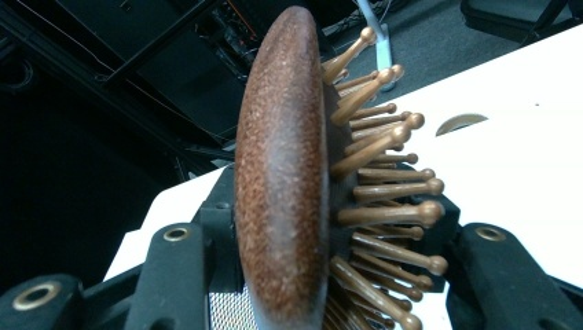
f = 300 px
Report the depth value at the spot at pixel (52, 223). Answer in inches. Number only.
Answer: 43.2
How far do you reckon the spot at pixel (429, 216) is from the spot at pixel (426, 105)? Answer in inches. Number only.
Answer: 11.7
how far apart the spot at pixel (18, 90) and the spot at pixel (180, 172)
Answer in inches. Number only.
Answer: 27.8
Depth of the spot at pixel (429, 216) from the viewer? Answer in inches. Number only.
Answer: 2.5
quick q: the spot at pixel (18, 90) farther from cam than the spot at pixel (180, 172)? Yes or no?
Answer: No.
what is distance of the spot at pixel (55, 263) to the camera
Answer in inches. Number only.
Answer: 42.4
